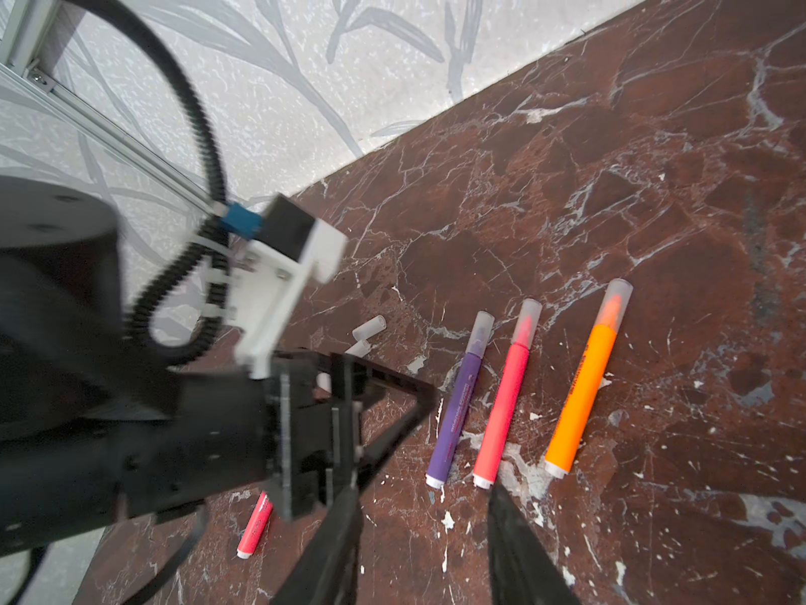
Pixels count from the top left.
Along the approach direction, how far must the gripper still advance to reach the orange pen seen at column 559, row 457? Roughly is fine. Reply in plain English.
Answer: The gripper's remaining advance to be level with the orange pen seen at column 559, row 457 is 9 centimetres.
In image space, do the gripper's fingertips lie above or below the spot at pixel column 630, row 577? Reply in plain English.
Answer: The gripper's fingertips appear above the spot at pixel column 630, row 577 in the photo.
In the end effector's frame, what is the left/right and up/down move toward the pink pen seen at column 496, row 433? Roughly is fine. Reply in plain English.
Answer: The alignment correction needed for the pink pen seen at column 496, row 433 in the gripper frame is 6 centimetres right and 10 centimetres down.
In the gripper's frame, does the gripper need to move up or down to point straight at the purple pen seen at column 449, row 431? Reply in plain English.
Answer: In gripper coordinates, pointing straight at the purple pen seen at column 449, row 431 requires the gripper to move down.
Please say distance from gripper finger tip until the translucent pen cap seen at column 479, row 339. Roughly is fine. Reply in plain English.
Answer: The straight-line distance between the gripper tips and the translucent pen cap seen at column 479, row 339 is 20 centimetres.
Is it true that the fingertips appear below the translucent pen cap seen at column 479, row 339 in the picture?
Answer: Yes.
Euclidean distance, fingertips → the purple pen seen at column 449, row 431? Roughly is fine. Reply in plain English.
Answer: The Euclidean distance from the gripper fingertips to the purple pen seen at column 449, row 431 is 18 centimetres.
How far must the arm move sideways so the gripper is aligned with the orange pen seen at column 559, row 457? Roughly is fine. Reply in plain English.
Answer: Seen from the wrist camera, the orange pen seen at column 559, row 457 is offset from the fingertips by 9 centimetres right.
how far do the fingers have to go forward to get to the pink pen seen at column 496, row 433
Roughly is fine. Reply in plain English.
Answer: The gripper's remaining advance to be level with the pink pen seen at column 496, row 433 is 12 centimetres.
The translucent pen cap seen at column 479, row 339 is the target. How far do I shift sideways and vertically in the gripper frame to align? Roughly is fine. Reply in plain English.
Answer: To center the translucent pen cap seen at column 479, row 339 on the tool axis, the gripper moves 5 centimetres right and 7 centimetres down.
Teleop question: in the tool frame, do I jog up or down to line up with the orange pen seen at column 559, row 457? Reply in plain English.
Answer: In the gripper's own frame, the vertical direction toward the orange pen seen at column 559, row 457 is down.
